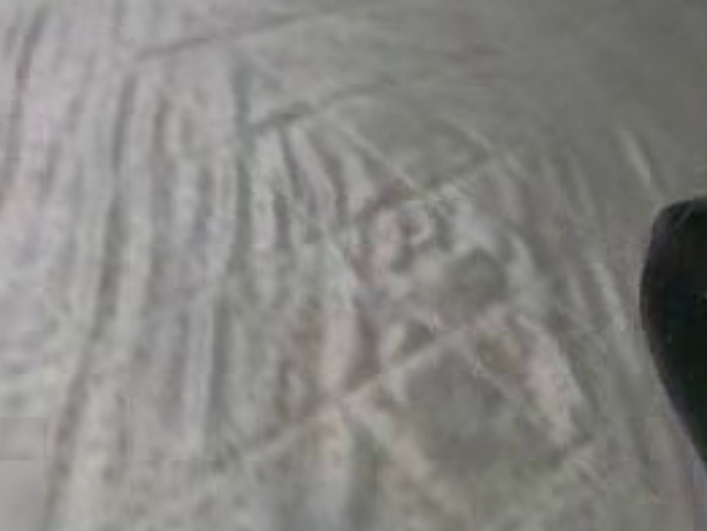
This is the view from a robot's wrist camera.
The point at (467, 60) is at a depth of 0.90m.
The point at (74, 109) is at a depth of 0.67m.
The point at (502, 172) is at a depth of 0.80m.
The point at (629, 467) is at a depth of 0.64m.
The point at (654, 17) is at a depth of 1.10m.
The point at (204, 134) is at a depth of 0.71m.
